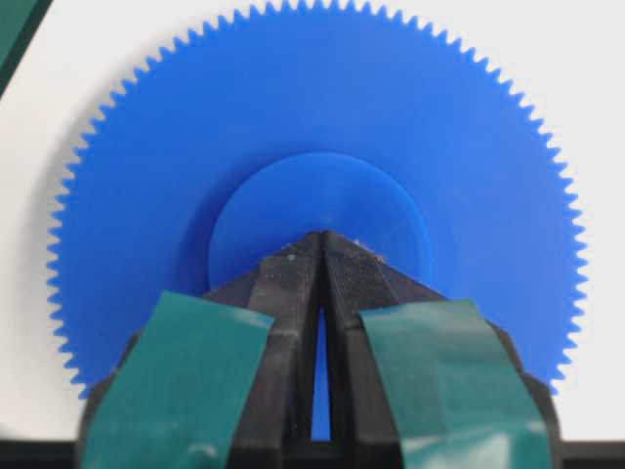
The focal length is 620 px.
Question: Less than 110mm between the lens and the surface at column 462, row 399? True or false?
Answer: True.

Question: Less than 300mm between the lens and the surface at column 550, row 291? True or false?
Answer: True.

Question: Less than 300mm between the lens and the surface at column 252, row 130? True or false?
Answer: True.

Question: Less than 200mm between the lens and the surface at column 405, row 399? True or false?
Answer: True.

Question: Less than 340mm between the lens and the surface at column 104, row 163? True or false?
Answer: True.

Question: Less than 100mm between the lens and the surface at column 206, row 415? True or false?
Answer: True.

